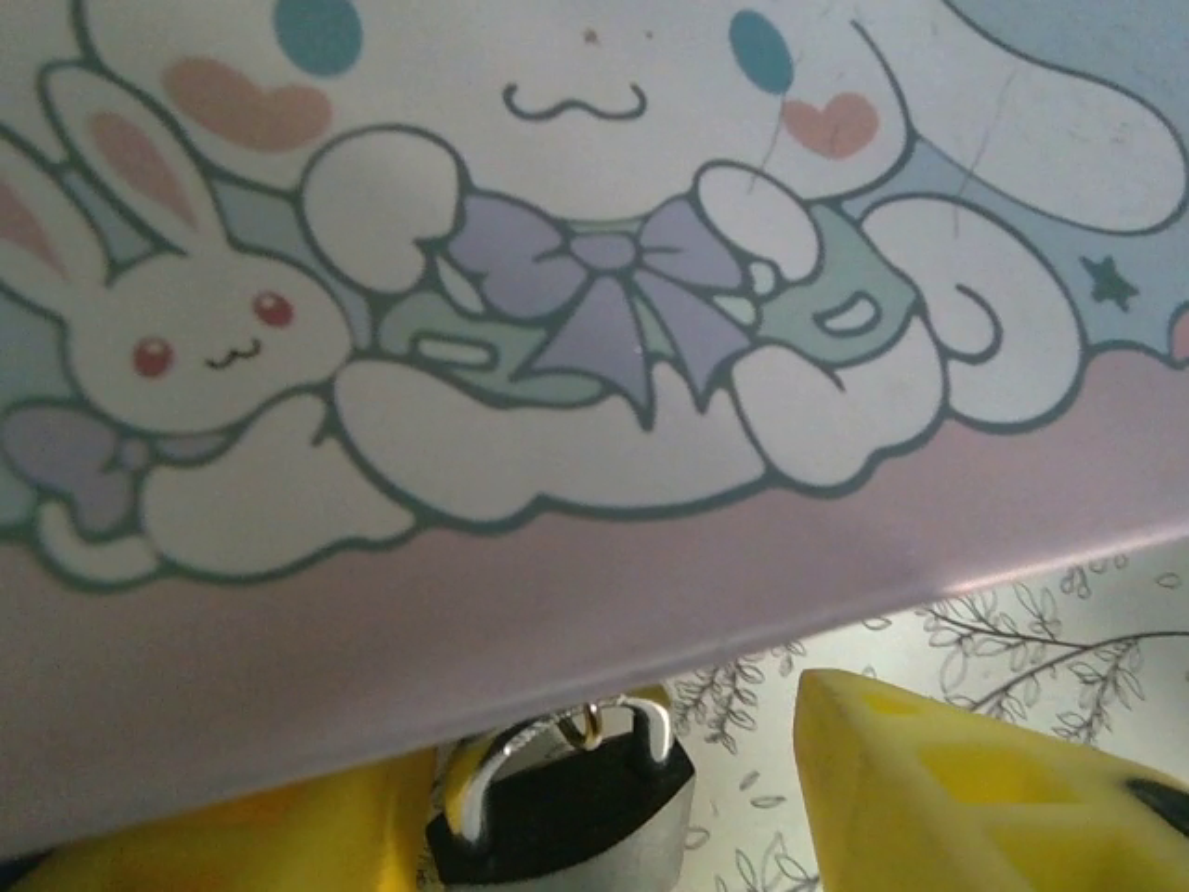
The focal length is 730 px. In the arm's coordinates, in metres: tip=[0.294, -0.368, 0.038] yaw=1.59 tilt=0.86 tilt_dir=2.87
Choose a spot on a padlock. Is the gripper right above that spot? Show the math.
Padlock: at (591, 818)
Going straight down, the gripper lands at: (614, 712)
Gap right in the image ≈ -0.003 m
Gap up in the image ≈ -0.012 m
Image right, in the arm's axes = (cos(yaw), sin(yaw)) = (cos(1.59), sin(1.59)) = (-0.019, 1.000)
Image up, in the arm's axes = (-sin(yaw), cos(yaw)) = (-1.000, -0.019)
Move = gap right · image right + gap up · image up = -0.003 · (-0.019, 1.000) + (-0.012) · (-1.000, -0.019) = (0.012, -0.003) m
Goal = tip + move = (0.294, -0.368) + (0.012, -0.003) = (0.306, -0.371) m
Distance to move = √(0.012² + (-0.003)²) = 0.012 m
Lined up (within 0.02 m)? 0.012 < 0.02, so yes
